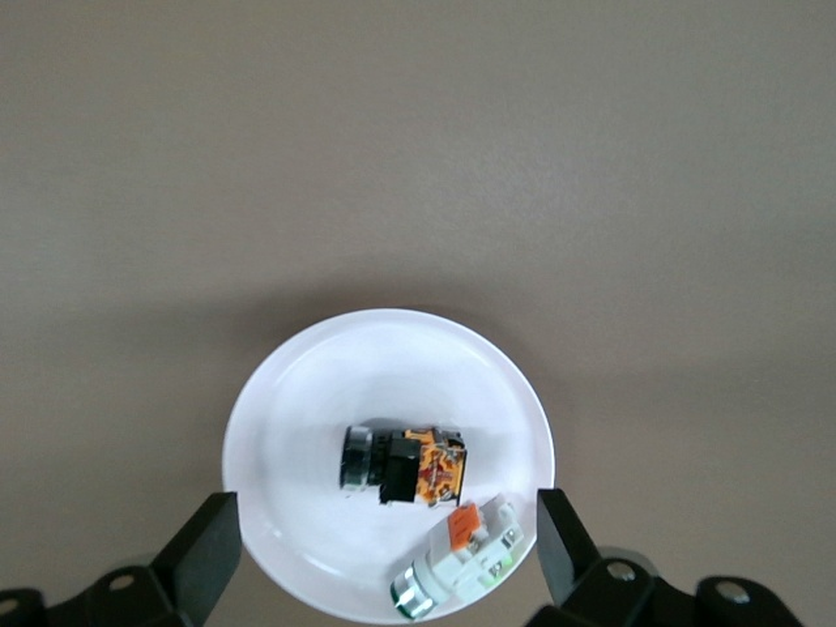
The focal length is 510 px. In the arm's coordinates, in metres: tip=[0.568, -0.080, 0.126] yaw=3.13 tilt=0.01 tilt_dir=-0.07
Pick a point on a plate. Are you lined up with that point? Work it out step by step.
Plate: pixel (401, 369)
Where the gripper would land: (402, 391)
Error right in the picture ≈ 0.000 m
Error up in the picture ≈ 0.013 m
Picture right, in the arm's axes = (cos(yaw), sin(yaw)) = (cos(3.13), sin(3.13)) = (-1.000, 0.012)
Picture up, in the arm's axes = (-sin(yaw), cos(yaw)) = (-0.012, -1.000)
Move = error right × picture right + error up × picture up = 0.000 × (-1.000, 0.012) + 0.013 × (-0.012, -1.000) = (0.000, -0.013) m
Target = tip + move = (0.568, -0.080) + (0.000, -0.013) = (0.568, -0.093) m
Distance to move = √(0.000² + (-0.013)²) = 0.013 m
Lined up (within 0.02 m)? 0.013 < 0.02, so yes
